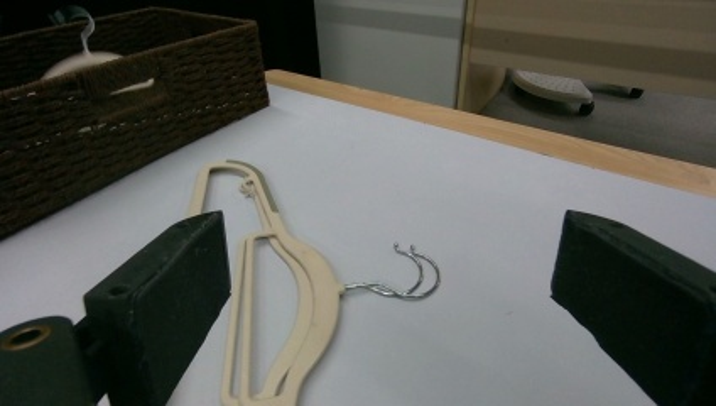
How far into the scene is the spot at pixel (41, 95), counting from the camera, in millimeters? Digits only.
340
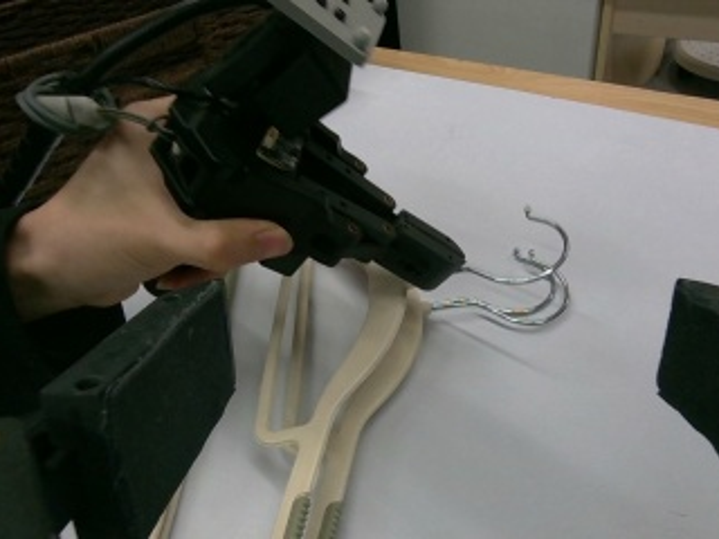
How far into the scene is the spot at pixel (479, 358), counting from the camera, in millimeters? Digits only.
246
